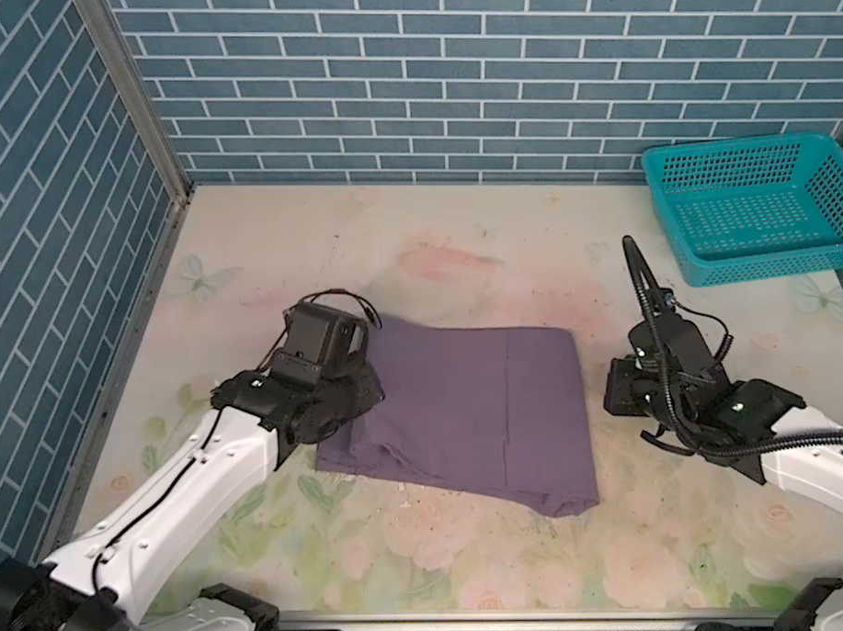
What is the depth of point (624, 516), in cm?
86.4
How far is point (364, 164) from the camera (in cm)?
123.8
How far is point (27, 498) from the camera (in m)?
0.848
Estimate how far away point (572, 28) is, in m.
1.019
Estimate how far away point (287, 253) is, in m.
1.137
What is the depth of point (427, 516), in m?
0.865
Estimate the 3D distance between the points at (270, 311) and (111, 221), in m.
0.281
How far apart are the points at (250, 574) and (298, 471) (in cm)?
13.3
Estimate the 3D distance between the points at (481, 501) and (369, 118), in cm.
65.0
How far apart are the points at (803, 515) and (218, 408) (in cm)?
73.1
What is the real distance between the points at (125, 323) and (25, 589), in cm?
74.4
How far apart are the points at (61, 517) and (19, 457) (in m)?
0.129
